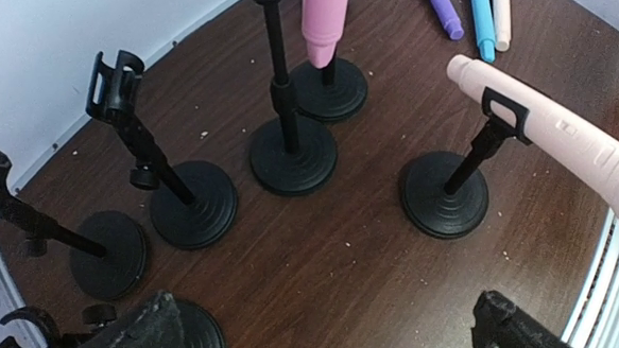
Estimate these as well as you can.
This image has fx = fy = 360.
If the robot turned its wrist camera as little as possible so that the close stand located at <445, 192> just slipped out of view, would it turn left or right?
Left.
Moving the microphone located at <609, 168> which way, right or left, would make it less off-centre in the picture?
Left.
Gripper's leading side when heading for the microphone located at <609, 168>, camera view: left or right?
Right.
